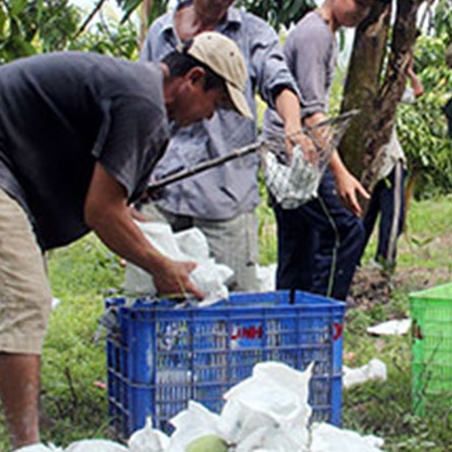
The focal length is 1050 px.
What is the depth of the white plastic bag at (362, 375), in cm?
394.8
